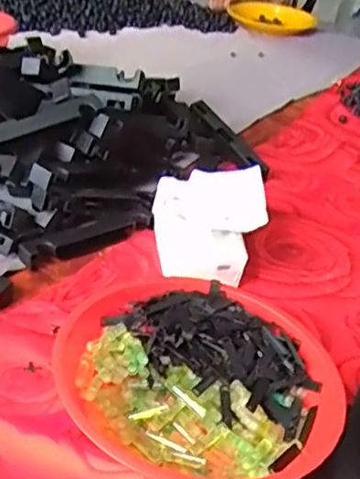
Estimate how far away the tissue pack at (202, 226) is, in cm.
75.6
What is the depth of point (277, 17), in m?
1.642
